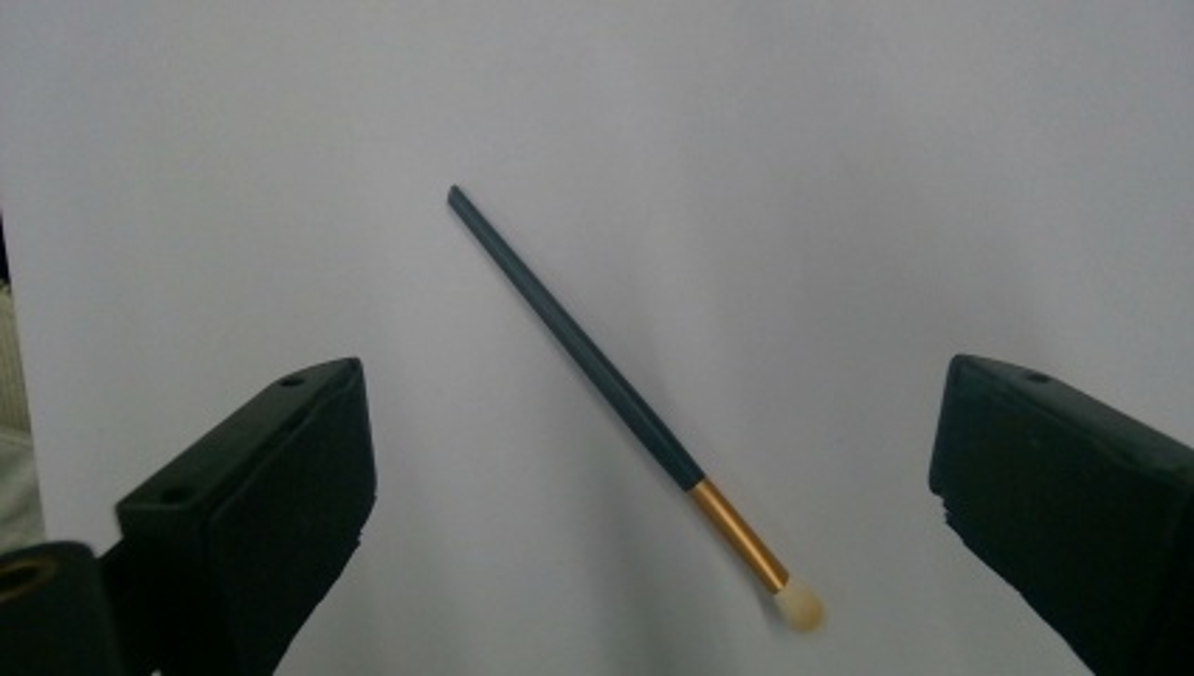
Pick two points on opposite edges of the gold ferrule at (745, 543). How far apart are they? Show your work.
Real size ≈ 3.3 cm
Endpoints: (698, 486), (781, 586)
Apparent size = √((781 - 698)² + (586 - 486)²) = 130 px
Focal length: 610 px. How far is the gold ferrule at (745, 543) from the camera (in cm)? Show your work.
Distance from the camera = focal length · real size / apparent size = 610 · 3.3 / 130 = 15.5 cm
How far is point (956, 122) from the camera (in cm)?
18.2
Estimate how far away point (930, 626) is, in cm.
16.5
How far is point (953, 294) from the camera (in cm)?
17.6
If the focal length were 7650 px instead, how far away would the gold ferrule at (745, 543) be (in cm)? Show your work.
Distance from the camera = focal length · real size / apparent size = 7650 · 3.3 / 130 = 194.2 cm
